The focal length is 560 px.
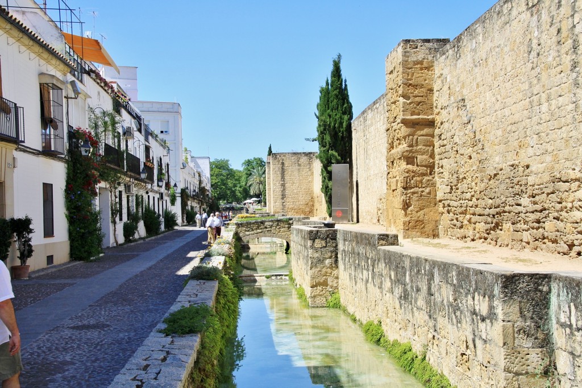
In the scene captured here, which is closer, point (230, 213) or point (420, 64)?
point (420, 64)

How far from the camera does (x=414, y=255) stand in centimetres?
690

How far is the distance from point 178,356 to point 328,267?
8395 millimetres

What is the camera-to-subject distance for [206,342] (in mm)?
5809

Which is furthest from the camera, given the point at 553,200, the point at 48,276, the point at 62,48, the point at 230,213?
the point at 230,213

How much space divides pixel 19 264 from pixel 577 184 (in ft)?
35.1

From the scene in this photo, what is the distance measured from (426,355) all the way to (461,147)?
12.7 feet

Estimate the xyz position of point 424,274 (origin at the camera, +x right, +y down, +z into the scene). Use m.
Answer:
(1.56, 0.94, 6.50)

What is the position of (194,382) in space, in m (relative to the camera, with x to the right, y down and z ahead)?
(-0.86, 1.67, 4.92)

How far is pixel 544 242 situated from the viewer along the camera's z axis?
6.62 meters

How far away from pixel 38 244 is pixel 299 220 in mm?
13056

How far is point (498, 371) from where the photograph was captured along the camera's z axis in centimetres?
471

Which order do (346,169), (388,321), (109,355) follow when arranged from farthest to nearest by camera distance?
(346,169)
(388,321)
(109,355)

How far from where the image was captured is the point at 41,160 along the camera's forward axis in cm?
1323

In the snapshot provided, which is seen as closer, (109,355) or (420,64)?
(109,355)

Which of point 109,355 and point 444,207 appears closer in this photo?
point 109,355

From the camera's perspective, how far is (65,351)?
5.54m

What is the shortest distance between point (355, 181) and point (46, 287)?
45.7 ft

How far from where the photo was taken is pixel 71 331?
6395mm

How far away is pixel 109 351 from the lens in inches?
216

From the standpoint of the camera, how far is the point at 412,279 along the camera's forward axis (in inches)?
273

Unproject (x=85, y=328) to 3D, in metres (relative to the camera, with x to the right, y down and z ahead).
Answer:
(-2.42, 1.58, 6.55)

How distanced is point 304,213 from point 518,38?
2944 centimetres
